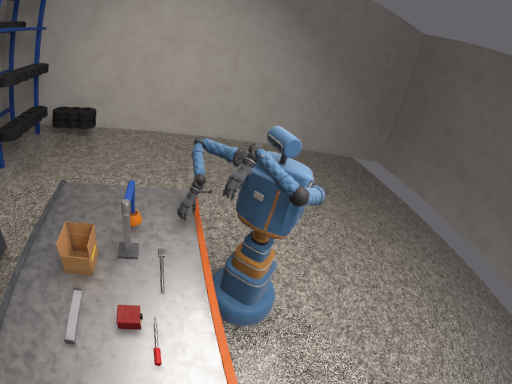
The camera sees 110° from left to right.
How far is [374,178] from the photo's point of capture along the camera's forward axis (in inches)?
230.70

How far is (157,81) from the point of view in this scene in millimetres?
4521

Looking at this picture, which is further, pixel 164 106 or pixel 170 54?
pixel 164 106

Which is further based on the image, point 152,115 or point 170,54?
point 152,115

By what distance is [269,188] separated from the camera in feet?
4.974

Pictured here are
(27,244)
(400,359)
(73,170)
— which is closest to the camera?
(27,244)

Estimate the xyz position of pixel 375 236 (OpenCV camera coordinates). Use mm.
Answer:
(1771, 660, 3639)

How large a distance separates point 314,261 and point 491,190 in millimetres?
4290

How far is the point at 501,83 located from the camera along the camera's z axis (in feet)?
11.414

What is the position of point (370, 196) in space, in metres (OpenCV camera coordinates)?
(2.234, 0.088, 4.868)

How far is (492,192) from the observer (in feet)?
12.670

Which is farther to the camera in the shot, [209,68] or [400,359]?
[209,68]

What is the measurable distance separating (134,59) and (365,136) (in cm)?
576.0

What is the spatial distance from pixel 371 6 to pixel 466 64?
8.430 feet

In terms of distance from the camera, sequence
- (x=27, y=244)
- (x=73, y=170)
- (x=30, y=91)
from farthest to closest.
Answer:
1. (x=30, y=91)
2. (x=73, y=170)
3. (x=27, y=244)

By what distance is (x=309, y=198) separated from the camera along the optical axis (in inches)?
47.36

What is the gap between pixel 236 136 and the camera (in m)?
5.615

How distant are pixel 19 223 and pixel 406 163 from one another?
7.743m

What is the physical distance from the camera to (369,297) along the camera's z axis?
2534 mm

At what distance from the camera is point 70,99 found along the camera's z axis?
4.118 metres

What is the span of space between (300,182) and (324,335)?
1.457 metres

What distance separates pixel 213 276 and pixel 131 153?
2.839 metres

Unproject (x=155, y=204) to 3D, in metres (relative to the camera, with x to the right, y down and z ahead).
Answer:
(-0.664, 0.083, 1.673)
